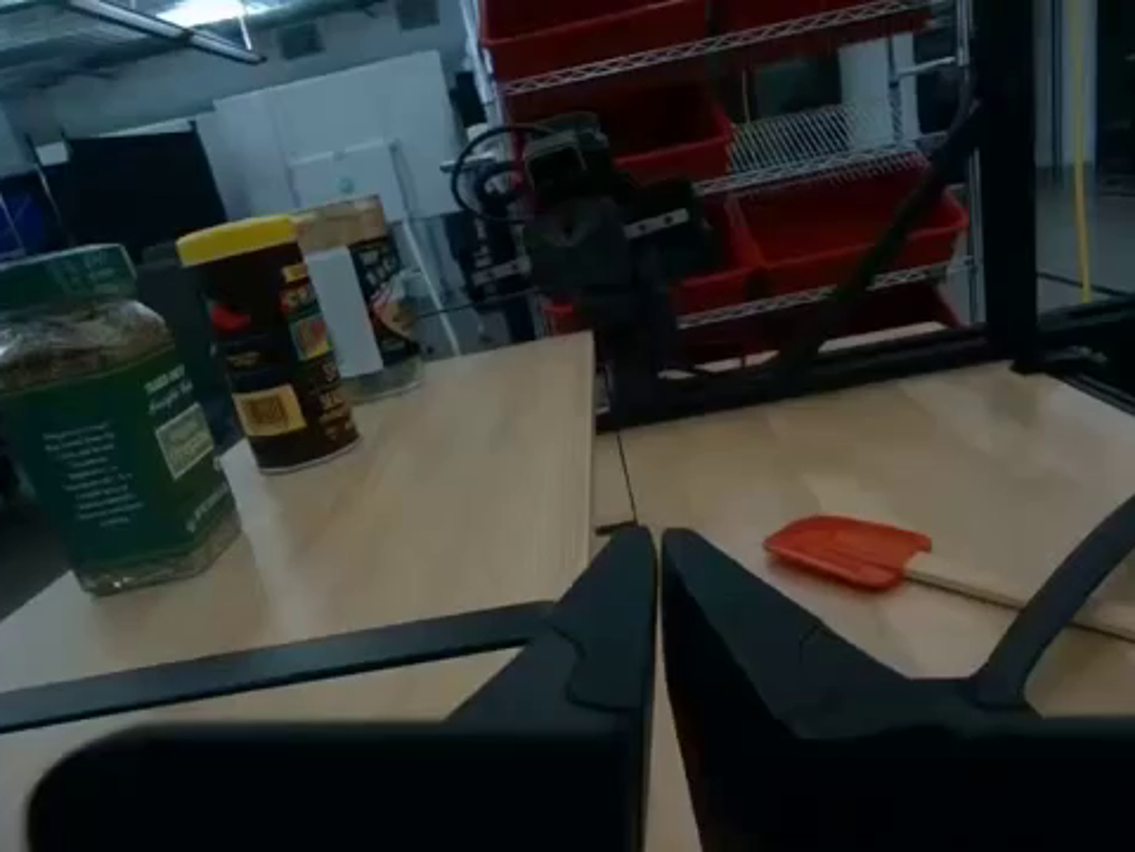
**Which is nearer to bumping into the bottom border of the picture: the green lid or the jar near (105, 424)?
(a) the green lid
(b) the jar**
b

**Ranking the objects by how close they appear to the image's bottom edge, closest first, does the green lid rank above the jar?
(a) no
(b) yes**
a

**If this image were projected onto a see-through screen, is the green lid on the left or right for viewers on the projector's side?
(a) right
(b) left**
b

